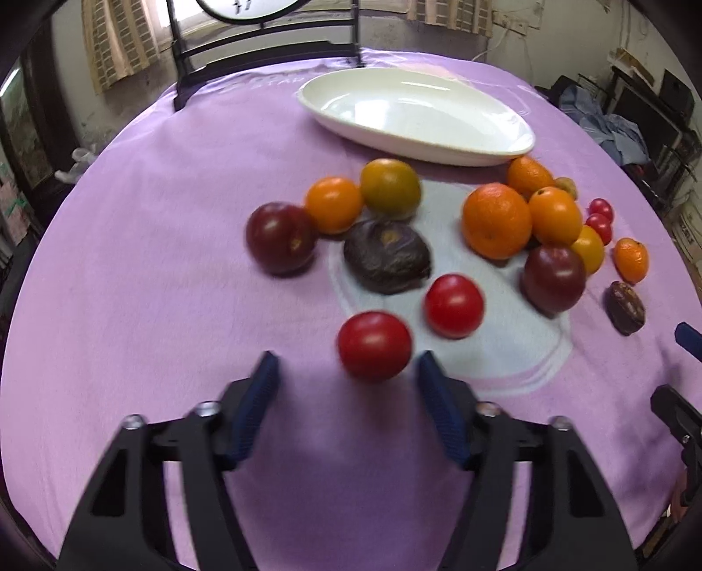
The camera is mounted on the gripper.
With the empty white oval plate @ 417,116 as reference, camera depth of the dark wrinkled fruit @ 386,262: closer.
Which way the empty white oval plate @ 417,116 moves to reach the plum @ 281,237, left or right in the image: left.
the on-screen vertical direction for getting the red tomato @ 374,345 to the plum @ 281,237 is up
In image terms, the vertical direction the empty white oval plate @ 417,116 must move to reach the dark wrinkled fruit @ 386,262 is down.
